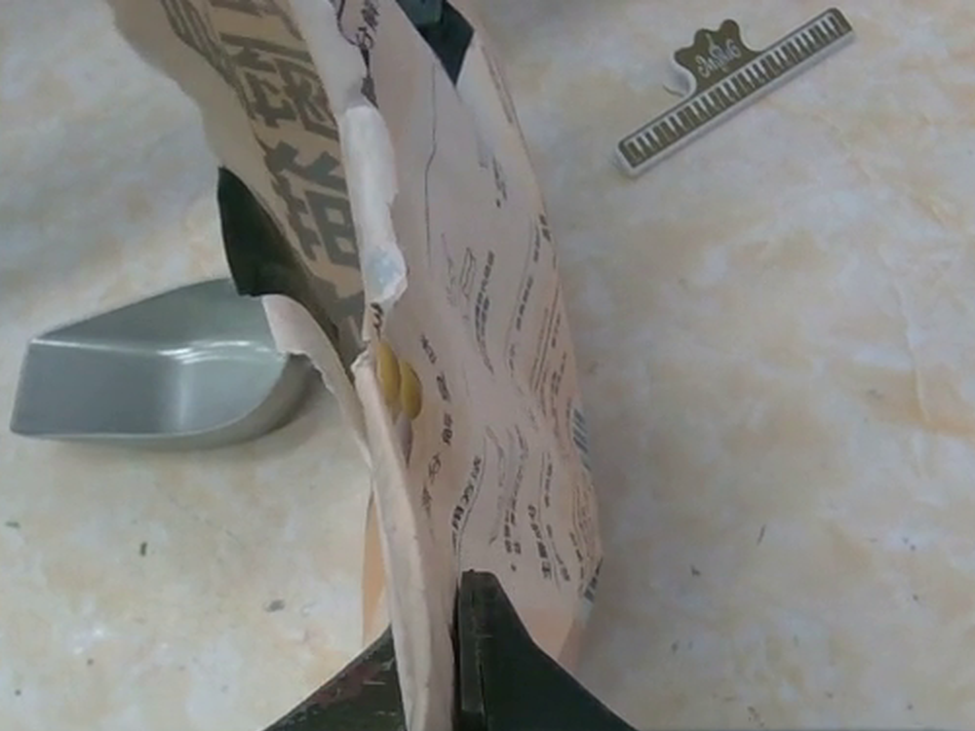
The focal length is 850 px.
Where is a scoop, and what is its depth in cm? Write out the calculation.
Location: (160, 375)
Opposite edges: (160, 295), (160, 447)
Size in the image = 447 - 295 = 152 px
Real size ≈ 7.5 cm
Depth = focal length · real size / size in the image = 850 · 7.5 / 152 = 41.9 cm
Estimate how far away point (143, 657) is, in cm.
36.2
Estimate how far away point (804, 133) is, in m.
0.424
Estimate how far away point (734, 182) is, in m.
0.418
